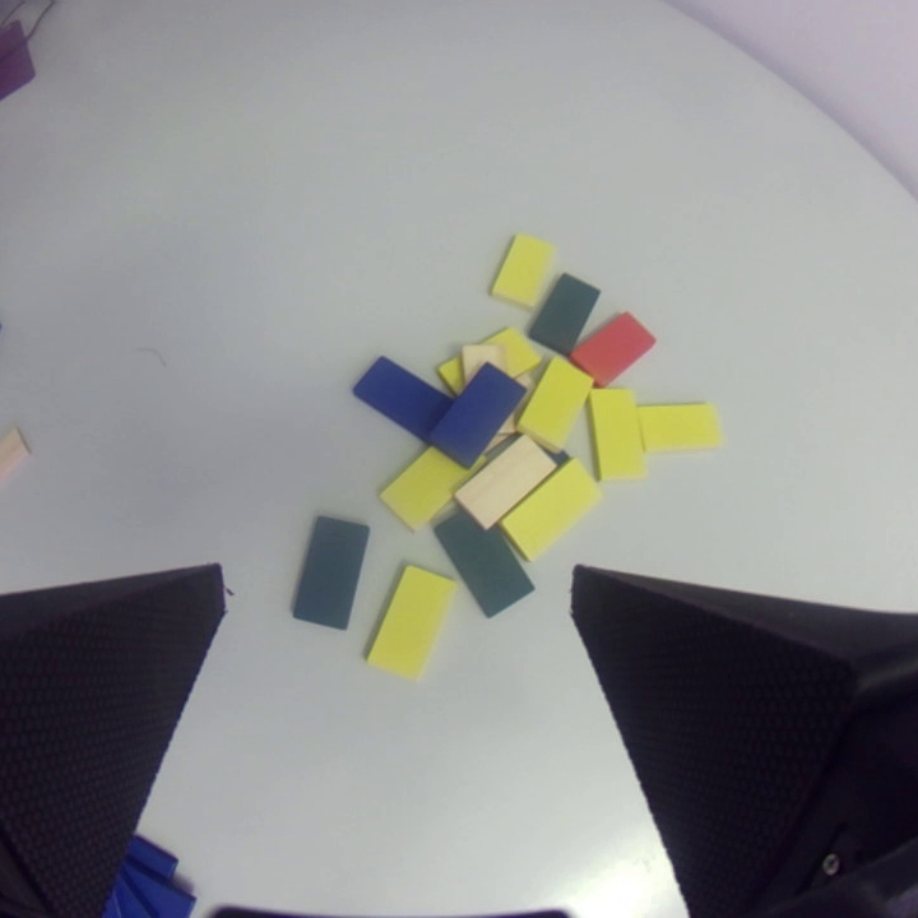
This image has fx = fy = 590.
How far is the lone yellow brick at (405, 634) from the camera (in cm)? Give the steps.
Real size ~ 4.2 cm
Edges: (391, 673), (430, 571)
Size in the image = sqrt((430 - 391)**2 + (673 - 571)**2) = 109 px
Distance = focal length * real size / size in the image = 590 * 4.2 / 109 = 22.7 cm
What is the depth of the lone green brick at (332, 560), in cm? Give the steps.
Real size ~ 4.3 cm
Edges: (317, 624), (342, 519)
Size in the image = sqrt((342 - 317)**2 + (624 - 519)**2) = 108 px
Distance = focal length * real size / size in the image = 590 * 4.3 / 108 = 23.5 cm
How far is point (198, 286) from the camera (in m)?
0.283
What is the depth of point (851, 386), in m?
0.255
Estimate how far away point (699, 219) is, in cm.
29.9
